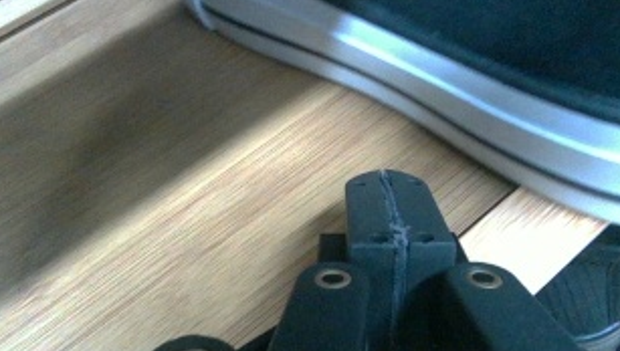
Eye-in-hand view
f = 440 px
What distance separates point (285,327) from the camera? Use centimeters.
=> Estimated at 6.1 centimeters.
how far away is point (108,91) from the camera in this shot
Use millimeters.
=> Its depth is about 168 millimeters.
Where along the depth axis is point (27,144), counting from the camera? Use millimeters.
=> Point (27,144) sits about 162 millimeters away.
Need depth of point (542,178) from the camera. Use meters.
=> I'd say 0.109 meters.
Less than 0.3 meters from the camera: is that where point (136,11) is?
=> yep
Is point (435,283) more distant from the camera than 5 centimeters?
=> yep
